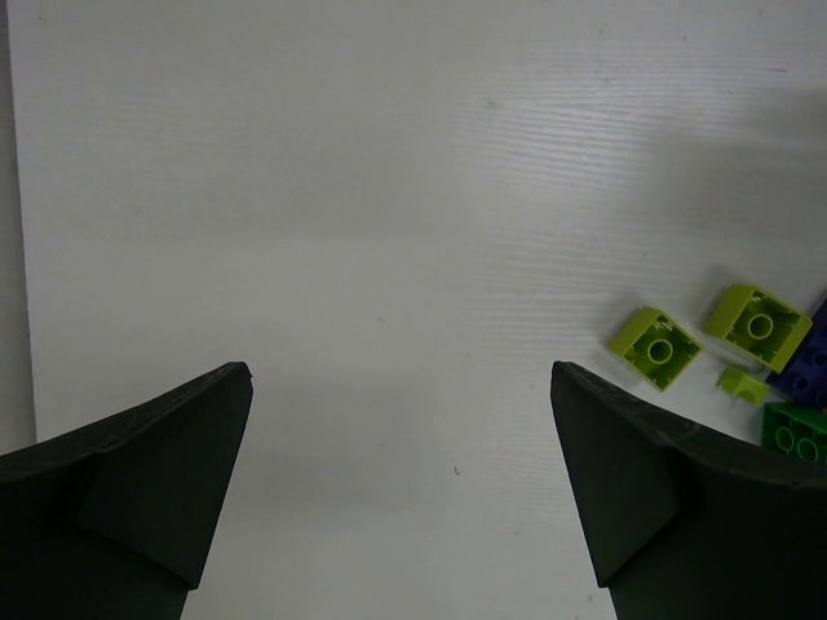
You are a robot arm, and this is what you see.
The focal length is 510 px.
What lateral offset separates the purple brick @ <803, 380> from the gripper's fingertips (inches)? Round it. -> 9 in to the right
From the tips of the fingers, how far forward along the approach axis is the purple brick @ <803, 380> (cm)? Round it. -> about 6 cm
